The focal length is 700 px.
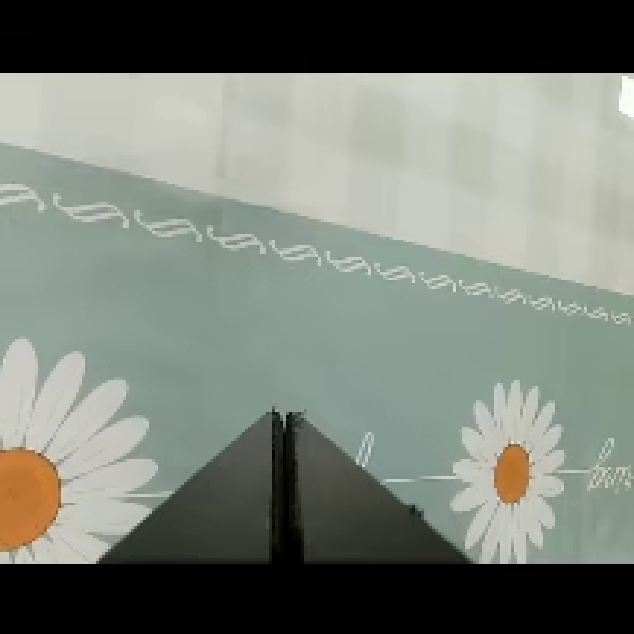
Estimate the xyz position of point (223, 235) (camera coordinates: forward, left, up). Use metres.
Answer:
(0.320, 0.043, 0.037)

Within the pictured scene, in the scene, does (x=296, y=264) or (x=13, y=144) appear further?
(x=296, y=264)

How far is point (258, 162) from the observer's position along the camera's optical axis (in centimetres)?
33.2

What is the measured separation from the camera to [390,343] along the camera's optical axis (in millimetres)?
385

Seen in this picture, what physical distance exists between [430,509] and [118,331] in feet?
0.71

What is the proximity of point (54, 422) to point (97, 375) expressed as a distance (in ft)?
0.08

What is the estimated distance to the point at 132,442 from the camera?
29.0 cm

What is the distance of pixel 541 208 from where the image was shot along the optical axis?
0.47 m

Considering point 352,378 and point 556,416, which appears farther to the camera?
point 556,416

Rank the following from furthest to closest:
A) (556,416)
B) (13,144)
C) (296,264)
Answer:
(556,416), (296,264), (13,144)

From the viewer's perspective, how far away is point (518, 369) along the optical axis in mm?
458

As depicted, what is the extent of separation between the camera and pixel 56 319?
0.889 ft

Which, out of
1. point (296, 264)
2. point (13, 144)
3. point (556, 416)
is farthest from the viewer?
point (556, 416)

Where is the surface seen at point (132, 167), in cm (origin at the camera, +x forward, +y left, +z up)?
(29.2, 7.7, 6.2)

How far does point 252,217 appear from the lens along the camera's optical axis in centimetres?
33.0

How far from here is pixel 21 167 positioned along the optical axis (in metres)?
0.26

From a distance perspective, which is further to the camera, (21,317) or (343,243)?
(343,243)

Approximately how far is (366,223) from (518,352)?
0.497 feet

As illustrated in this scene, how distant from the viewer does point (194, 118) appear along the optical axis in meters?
0.31

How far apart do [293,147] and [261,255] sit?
0.06 metres

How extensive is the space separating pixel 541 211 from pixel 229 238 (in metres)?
0.25

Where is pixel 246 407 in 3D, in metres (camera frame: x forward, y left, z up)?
(0.326, 0.033, -0.042)
